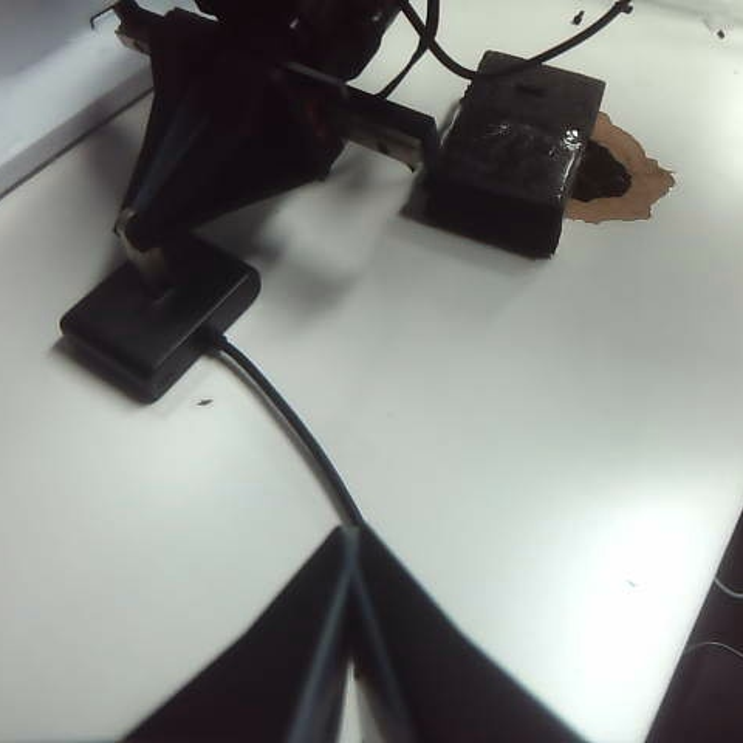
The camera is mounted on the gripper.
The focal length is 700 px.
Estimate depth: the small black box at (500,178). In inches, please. Maybe 13.0 inches.
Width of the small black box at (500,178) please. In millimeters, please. Looks like 63 millimeters.
